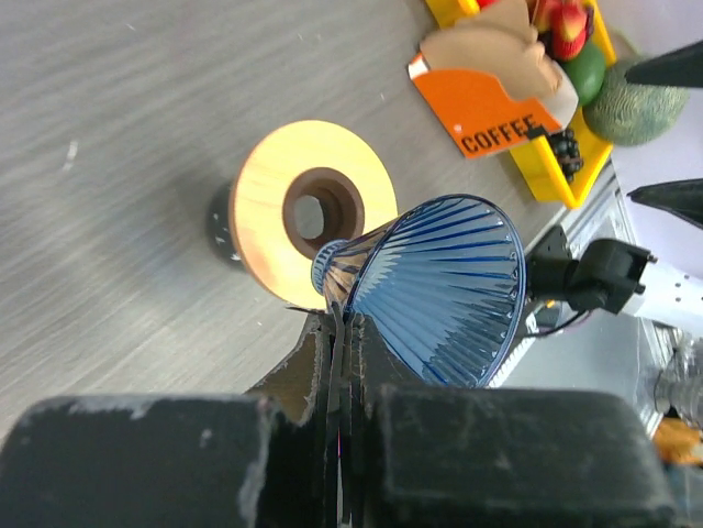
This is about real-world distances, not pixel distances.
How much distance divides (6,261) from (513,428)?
366 millimetres

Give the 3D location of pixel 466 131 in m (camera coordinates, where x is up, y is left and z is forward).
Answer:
(0.162, -0.136, 0.516)

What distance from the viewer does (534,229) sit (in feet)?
2.122

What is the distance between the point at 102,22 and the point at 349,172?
8.99 inches

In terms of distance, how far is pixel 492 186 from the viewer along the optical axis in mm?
589

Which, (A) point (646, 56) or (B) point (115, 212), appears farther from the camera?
(A) point (646, 56)

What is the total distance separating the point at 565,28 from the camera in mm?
506

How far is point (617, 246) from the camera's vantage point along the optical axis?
20.65 inches

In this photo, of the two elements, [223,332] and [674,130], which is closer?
[223,332]

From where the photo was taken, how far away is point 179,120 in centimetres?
35.8

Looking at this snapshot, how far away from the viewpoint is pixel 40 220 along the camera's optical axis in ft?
1.006

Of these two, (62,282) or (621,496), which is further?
(62,282)

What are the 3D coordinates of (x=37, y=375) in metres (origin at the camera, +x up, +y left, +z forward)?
(-0.079, 0.228, 0.309)

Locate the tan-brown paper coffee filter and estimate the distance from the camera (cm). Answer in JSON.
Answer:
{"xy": [489, 51], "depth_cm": 46.1}

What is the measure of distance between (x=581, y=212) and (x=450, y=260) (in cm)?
64.4

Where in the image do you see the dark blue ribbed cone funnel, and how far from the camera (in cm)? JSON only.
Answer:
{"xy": [439, 286], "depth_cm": 18.8}

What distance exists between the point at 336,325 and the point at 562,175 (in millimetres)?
550

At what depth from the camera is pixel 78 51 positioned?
0.317m

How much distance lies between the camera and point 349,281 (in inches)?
5.82

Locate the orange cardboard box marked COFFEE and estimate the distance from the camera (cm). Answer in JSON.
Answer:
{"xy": [484, 110], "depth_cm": 47.8}
